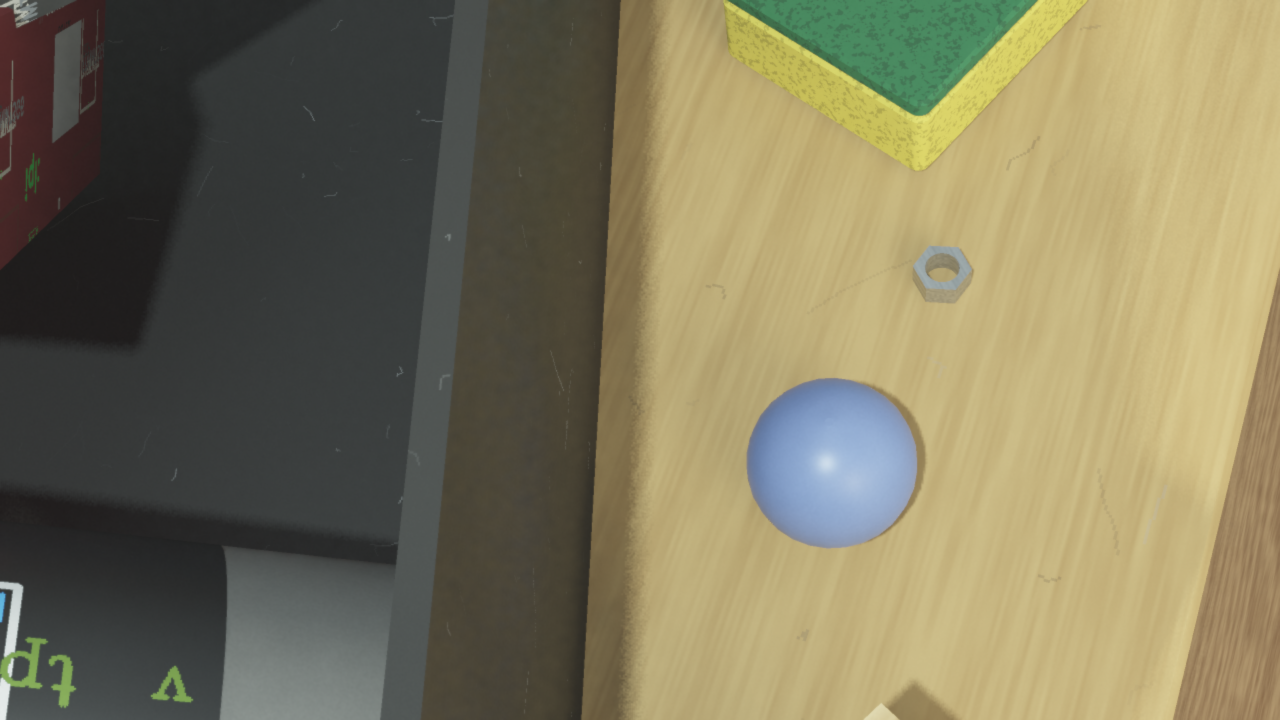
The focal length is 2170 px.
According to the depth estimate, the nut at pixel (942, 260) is 55.1 centimetres from the camera.
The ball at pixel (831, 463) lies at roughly 48.6 centimetres from the camera.
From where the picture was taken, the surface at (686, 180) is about 57.6 centimetres away.
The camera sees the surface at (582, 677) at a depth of 50.4 centimetres.
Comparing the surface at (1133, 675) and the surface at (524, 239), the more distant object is the surface at (1133, 675).
